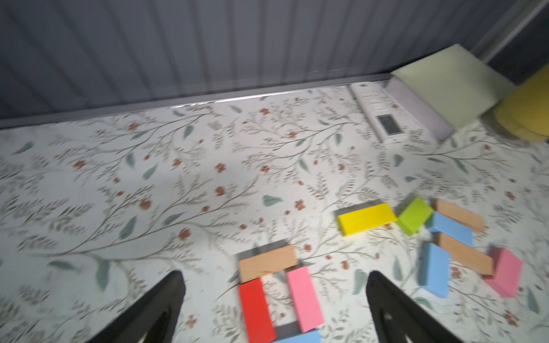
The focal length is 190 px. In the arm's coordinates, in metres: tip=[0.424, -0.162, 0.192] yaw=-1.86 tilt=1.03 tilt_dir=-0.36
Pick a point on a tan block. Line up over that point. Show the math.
Tan block: pixel (266, 263)
Where the gripper would land: (259, 290)
Gap right in the image ≈ 0.008 m
Gap up in the image ≈ 0.029 m
Image right, in the arm's axes = (cos(yaw), sin(yaw)) = (cos(-1.86), sin(-1.86)) = (-0.285, -0.958)
Image up, in the arm's axes = (-sin(yaw), cos(yaw)) = (0.958, -0.285)
Move = gap right × image right + gap up × image up = 0.008 × (-0.285, -0.958) + 0.029 × (0.958, -0.285) = (0.026, -0.016) m
New position = tip + move = (0.424, -0.162) + (0.026, -0.016) = (0.450, -0.178) m
Length of the move = √(0.026² + (-0.016)²) = 0.031 m
Lined up before the move (within 0.02 m)? 0.031 ≥ 0.02, so no
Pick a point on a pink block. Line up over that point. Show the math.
Pink block: pixel (304, 294)
Where the gripper would land: (259, 290)
Gap right in the image ≈ 0.055 m
Gap up in the image ≈ -0.003 m
Image right, in the arm's axes = (cos(yaw), sin(yaw)) = (cos(-1.86), sin(-1.86)) = (-0.285, -0.958)
Image up, in the arm's axes = (-sin(yaw), cos(yaw)) = (0.958, -0.285)
Move = gap right × image right + gap up × image up = 0.055 × (-0.285, -0.958) + (-0.003) × (0.958, -0.285) = (-0.019, -0.052) m
New position = tip + move = (0.424, -0.162) + (-0.019, -0.052) = (0.405, -0.214) m
Length of the move = √((-0.019)² + (-0.052)²) = 0.055 m
Lined up before the move (within 0.02 m)? 0.055 ≥ 0.02, so no
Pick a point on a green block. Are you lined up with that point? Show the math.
Green block: pixel (416, 213)
Where the gripper would land: (259, 290)
Gap right in the image ≈ 0.246 m
Gap up in the image ≈ 0.099 m
Image right, in the arm's axes = (cos(yaw), sin(yaw)) = (cos(-1.86), sin(-1.86)) = (-0.285, -0.958)
Image up, in the arm's axes = (-sin(yaw), cos(yaw)) = (0.958, -0.285)
Move = gap right × image right + gap up × image up = 0.246 × (-0.285, -0.958) + 0.099 × (0.958, -0.285) = (0.025, -0.264) m
New position = tip + move = (0.424, -0.162) + (0.025, -0.264) = (0.449, -0.426) m
Length of the move = √(0.025² + (-0.264)²) = 0.265 m
Lined up (within 0.02 m)? 0.265 ≥ 0.02, so no
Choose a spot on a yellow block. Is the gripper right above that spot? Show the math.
Yellow block: pixel (369, 218)
Where the gripper would land: (259, 290)
Gap right in the image ≈ 0.163 m
Gap up in the image ≈ 0.089 m
Image right, in the arm's axes = (cos(yaw), sin(yaw)) = (cos(-1.86), sin(-1.86)) = (-0.285, -0.958)
Image up, in the arm's axes = (-sin(yaw), cos(yaw)) = (0.958, -0.285)
Move = gap right × image right + gap up × image up = 0.163 × (-0.285, -0.958) + 0.089 × (0.958, -0.285) = (0.039, -0.182) m
New position = tip + move = (0.424, -0.162) + (0.039, -0.182) = (0.463, -0.344) m
Length of the move = √(0.039² + (-0.182)²) = 0.186 m
Lined up (within 0.02 m)? 0.186 ≥ 0.02, so no
